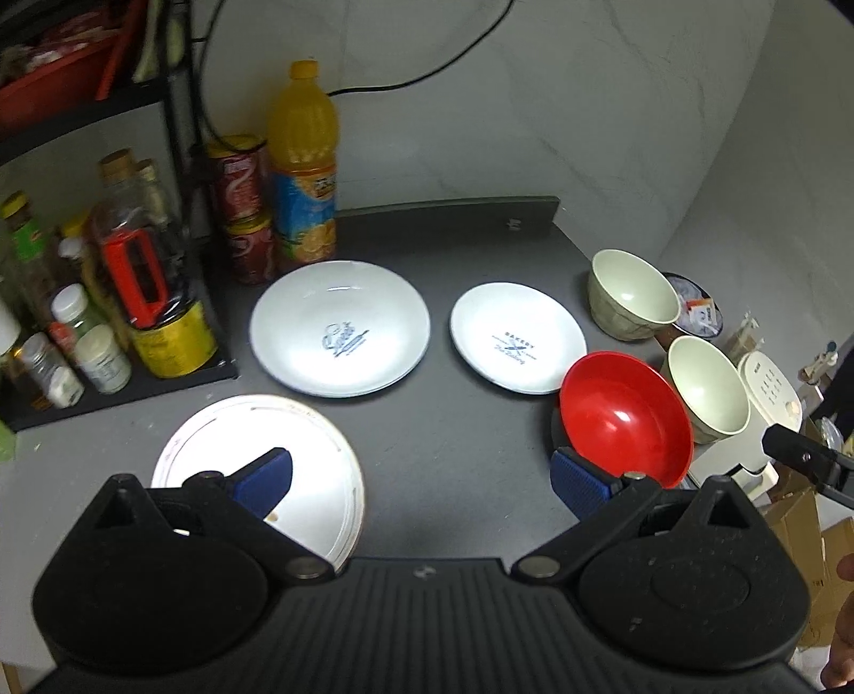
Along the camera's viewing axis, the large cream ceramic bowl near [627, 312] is 0.47 m out.
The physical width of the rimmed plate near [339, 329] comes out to 0.20 m.
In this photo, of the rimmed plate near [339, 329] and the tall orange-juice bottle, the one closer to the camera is the tall orange-juice bottle.
